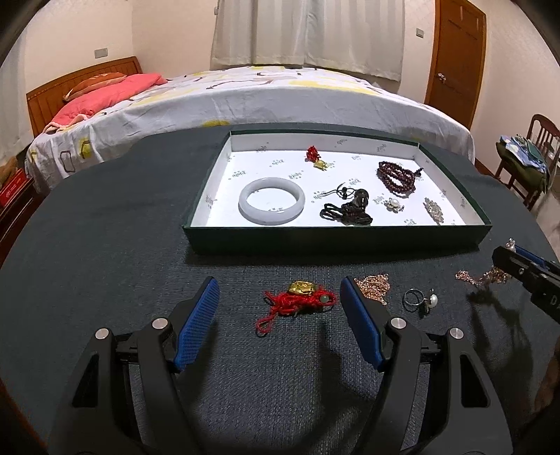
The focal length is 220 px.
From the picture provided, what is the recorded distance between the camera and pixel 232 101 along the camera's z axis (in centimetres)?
48.1

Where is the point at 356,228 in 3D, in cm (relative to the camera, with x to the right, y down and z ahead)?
(5.6, 0.2, 15.3)

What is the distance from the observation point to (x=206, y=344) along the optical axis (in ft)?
0.40

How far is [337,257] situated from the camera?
0.580ft

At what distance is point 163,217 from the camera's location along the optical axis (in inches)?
8.31

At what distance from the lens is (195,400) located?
9.3cm

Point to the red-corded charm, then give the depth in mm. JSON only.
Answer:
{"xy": [297, 301], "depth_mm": 138}

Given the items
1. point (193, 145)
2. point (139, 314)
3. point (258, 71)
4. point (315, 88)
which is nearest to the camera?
point (139, 314)

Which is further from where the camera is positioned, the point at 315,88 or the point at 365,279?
the point at 315,88

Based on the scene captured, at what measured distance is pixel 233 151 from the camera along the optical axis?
0.32 m

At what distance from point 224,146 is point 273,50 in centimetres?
167.8

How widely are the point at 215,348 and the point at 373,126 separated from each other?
581 mm

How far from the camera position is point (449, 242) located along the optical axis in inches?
6.80

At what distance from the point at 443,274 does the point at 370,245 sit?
0.09 meters

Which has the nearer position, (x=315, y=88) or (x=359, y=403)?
(x=359, y=403)

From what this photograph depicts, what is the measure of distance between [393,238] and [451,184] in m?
0.18

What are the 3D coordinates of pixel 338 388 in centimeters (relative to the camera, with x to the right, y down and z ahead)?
(3.6, 10.1, 10.2)

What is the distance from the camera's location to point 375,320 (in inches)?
2.98
